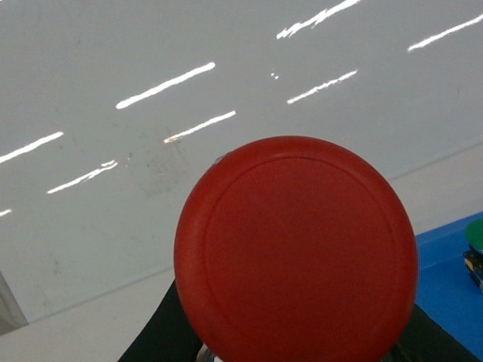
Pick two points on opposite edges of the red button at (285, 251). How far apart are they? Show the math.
Physical size ≈ 3.9 cm
Edges: (174, 251), (416, 251)
Size in the image = 416 - 174 = 242 px
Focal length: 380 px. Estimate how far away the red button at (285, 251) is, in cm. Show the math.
Depth = focal length × physical size / size in the image = 380 × 3.9 / 242 = 6.1 cm
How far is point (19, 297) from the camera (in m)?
0.641
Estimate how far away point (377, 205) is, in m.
0.060
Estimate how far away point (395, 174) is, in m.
0.567
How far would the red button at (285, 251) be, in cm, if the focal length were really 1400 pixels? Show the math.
Depth = focal length × physical size / size in the image = 1400 × 3.9 / 242 = 22.6 cm
